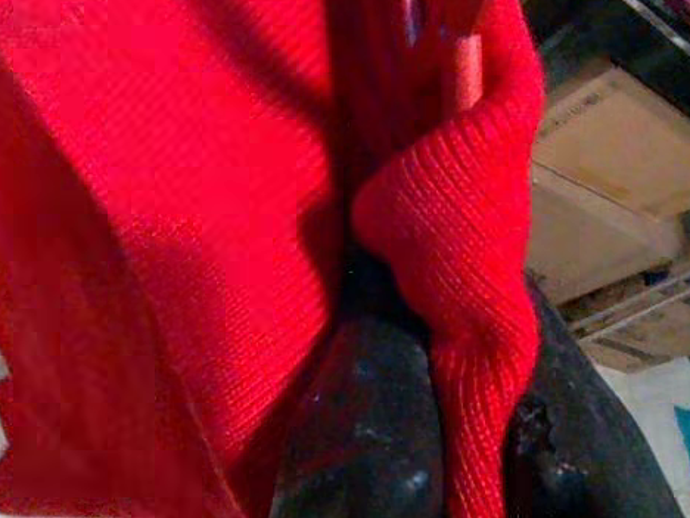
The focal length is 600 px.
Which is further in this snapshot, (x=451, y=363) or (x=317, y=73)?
(x=317, y=73)

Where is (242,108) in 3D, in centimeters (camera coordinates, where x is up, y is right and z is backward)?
(2.1, -1.4, -8.2)

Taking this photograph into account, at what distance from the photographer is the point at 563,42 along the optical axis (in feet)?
2.457

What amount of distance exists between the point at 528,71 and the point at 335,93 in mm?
29

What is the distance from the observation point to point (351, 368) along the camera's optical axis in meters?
0.061

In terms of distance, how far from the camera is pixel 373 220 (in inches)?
2.72

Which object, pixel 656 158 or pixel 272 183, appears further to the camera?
pixel 656 158

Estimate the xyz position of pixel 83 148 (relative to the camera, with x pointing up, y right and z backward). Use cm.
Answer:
(1.5, -3.5, -8.1)

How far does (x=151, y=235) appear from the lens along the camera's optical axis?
0.264 ft

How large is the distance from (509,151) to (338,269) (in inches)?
1.11

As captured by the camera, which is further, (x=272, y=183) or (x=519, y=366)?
(x=272, y=183)

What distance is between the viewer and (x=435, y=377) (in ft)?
0.204

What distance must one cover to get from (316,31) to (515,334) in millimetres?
50

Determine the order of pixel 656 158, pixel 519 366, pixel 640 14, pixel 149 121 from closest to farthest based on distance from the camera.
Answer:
pixel 519 366, pixel 149 121, pixel 640 14, pixel 656 158

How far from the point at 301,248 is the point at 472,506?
0.038m

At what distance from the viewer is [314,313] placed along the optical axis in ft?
0.253

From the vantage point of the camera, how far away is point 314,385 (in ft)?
0.207

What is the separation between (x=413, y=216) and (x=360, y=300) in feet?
0.045

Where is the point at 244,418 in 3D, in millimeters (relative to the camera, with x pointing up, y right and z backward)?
(-20, -13, -78)

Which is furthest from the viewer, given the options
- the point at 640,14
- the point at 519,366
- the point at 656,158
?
the point at 656,158

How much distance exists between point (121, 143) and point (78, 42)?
0.049 feet

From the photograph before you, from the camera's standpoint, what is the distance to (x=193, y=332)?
8.0 cm

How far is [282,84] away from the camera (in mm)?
82
